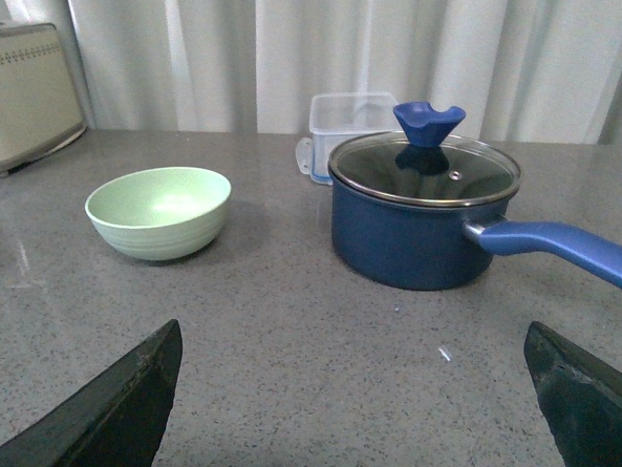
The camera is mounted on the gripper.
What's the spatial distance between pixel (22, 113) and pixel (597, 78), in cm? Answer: 88.4 centimeters.
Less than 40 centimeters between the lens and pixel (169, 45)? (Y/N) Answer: N.
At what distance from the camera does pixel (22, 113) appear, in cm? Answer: 60.4 centimeters.
